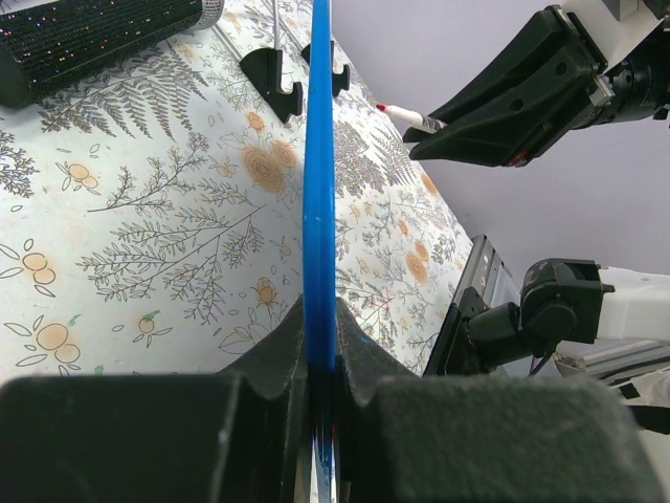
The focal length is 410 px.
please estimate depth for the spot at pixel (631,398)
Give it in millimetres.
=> 32 mm.
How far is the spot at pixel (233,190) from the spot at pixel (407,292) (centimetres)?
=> 21.8 cm.
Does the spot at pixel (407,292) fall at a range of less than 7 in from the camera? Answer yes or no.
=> No.
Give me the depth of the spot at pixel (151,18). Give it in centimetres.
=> 28.0 cm.
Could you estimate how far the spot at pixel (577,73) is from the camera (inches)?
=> 9.9 in.
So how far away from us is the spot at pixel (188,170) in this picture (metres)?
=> 0.284 m.
